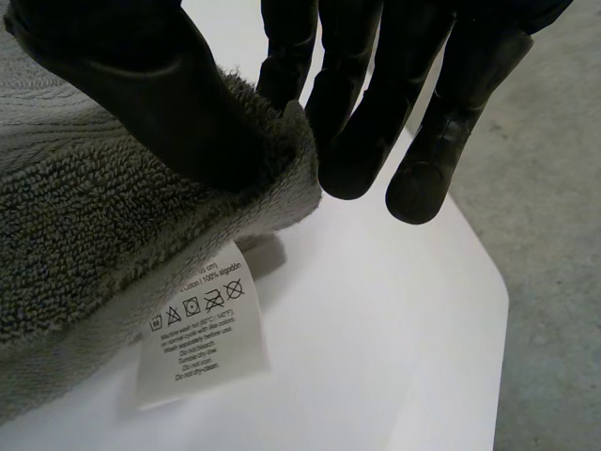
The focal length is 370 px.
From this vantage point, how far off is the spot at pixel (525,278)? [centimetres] It's about 59 cm away.
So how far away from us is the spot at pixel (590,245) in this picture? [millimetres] 524 mm or so.
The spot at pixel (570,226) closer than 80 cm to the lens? yes
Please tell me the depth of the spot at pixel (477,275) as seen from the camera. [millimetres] 543 mm.
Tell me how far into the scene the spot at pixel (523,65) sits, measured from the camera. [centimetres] I'd say 49 cm.
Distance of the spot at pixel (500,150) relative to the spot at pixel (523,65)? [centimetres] They're about 12 cm apart.
